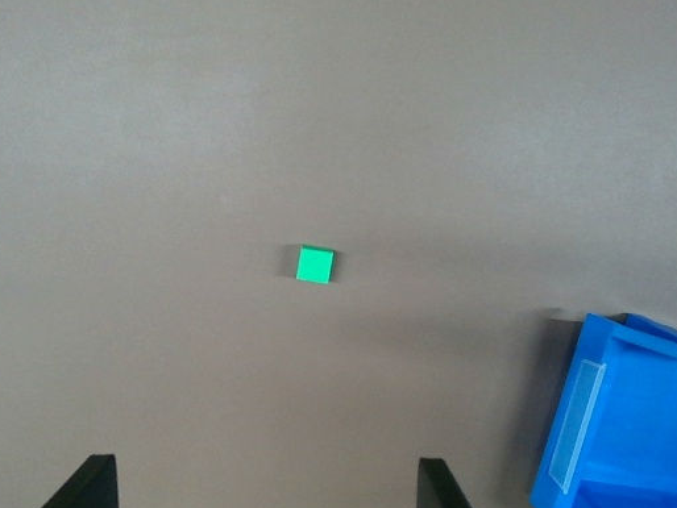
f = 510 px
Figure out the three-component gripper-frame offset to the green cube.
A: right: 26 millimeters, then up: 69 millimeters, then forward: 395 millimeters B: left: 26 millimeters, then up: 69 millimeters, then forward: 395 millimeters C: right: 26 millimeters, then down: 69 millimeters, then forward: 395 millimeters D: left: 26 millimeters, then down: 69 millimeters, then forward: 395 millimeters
A
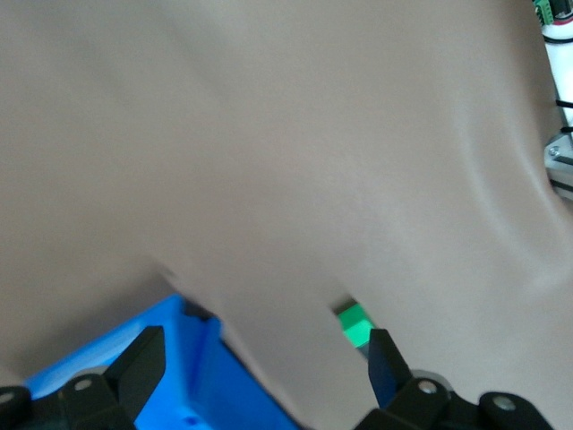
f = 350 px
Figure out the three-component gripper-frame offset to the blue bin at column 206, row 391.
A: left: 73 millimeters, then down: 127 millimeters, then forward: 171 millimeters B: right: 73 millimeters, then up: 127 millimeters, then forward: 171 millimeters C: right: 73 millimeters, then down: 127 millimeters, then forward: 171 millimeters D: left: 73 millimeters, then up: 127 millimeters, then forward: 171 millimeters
A
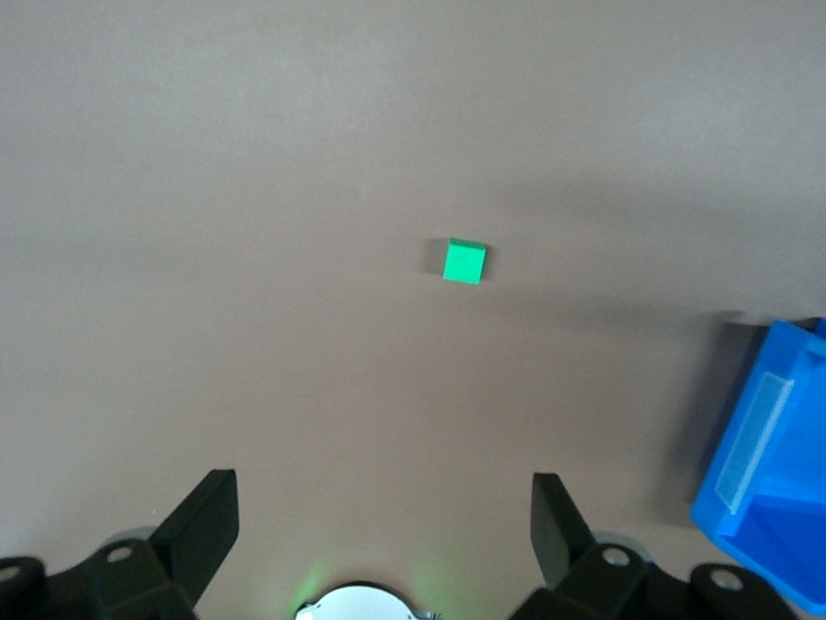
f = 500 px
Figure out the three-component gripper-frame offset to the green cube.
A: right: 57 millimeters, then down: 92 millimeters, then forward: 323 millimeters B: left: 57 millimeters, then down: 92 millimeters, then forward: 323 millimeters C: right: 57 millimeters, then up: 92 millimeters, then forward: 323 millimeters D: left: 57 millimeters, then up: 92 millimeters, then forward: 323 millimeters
C
